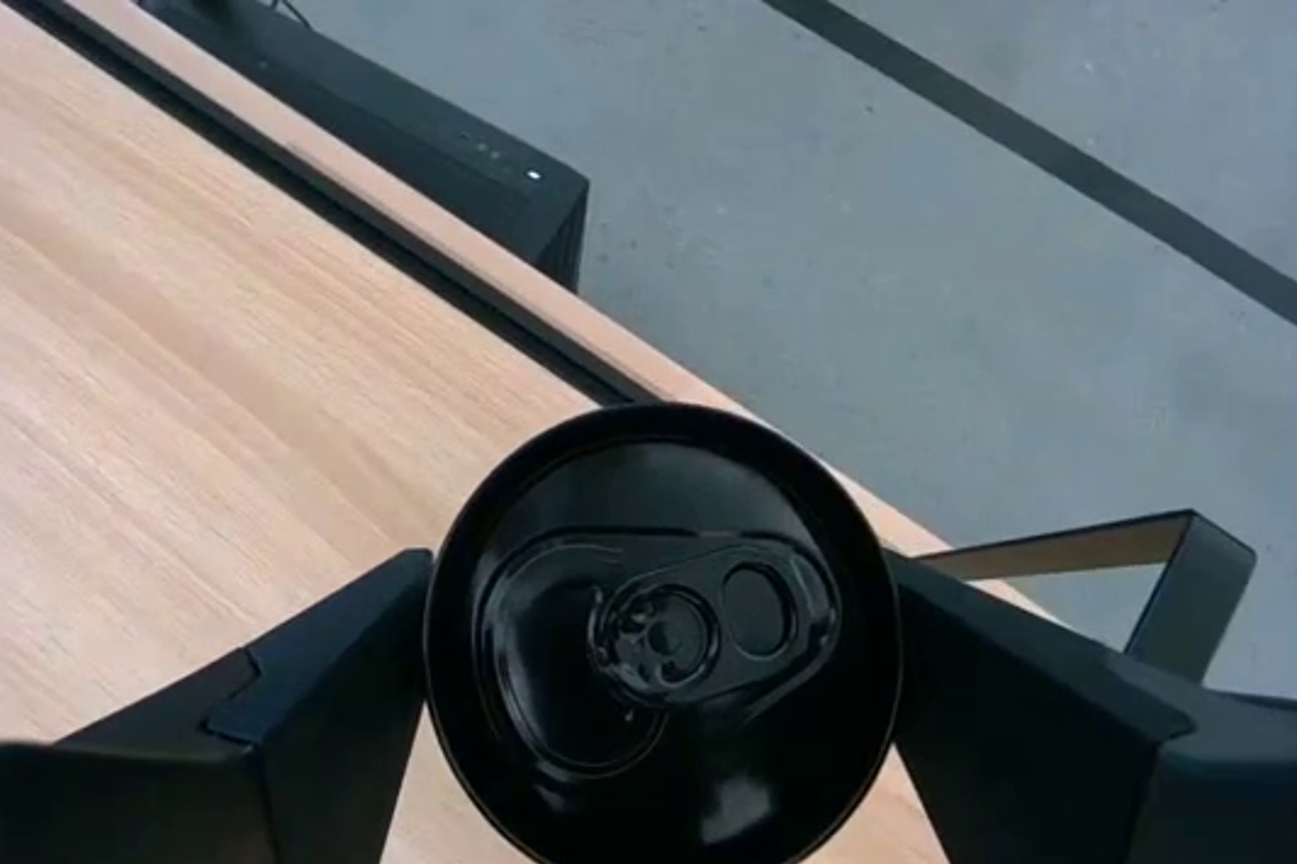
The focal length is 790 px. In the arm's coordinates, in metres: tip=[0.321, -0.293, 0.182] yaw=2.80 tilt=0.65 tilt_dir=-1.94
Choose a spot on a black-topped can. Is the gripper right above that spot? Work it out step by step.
Black-topped can: at (660, 638)
Going straight down, the gripper lands at: (657, 575)
Error right in the image ≈ -0.001 m
Error up in the image ≈ -0.009 m
Image right, in the arm's axes = (cos(yaw), sin(yaw)) = (cos(2.80), sin(2.80)) = (-0.942, 0.335)
Image up, in the arm's axes = (-sin(yaw), cos(yaw)) = (-0.335, -0.942)
Move = error right × image right + error up × image up = -0.001 × (-0.942, 0.335) + (-0.009) × (-0.335, -0.942) = (0.004, 0.008) m
Target = tip + move = (0.321, -0.293) + (0.004, 0.008) = (0.325, -0.285) m
Distance to move = √(0.004² + 0.008²) = 0.009 m
Lined up (within 0.02 m)? 0.009 < 0.02, so yes
